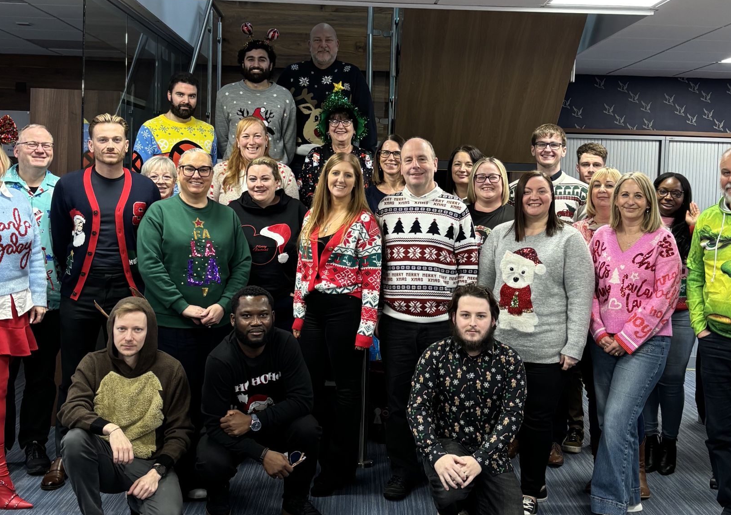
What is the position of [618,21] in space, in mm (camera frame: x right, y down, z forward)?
(2004, -1873, 5631)

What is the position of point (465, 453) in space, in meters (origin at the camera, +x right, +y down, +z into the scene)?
(0.41, 0.80, 2.95)

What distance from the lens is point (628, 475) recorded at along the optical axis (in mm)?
3083

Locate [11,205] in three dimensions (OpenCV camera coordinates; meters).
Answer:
(-1.60, -0.24, 3.26)

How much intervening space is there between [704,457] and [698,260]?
5.18 feet

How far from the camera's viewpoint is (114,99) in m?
4.76

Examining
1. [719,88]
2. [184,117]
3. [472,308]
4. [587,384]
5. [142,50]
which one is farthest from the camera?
[719,88]

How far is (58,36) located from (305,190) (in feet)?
12.7

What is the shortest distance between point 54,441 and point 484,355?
246cm

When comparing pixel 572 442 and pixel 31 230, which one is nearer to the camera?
pixel 31 230

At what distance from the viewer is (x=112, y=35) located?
484 centimetres

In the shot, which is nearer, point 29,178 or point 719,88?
point 29,178

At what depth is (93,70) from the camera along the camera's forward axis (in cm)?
469

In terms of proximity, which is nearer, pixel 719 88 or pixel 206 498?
pixel 206 498

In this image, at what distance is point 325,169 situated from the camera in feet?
10.8

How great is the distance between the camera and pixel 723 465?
9.64 feet

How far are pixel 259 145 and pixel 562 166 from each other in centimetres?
589

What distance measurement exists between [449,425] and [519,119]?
3859mm

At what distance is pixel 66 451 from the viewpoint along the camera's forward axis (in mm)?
2765

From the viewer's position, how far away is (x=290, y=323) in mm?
3595

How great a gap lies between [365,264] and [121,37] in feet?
9.47

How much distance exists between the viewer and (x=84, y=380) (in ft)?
9.68

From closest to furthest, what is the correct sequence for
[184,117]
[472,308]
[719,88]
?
[472,308] → [184,117] → [719,88]
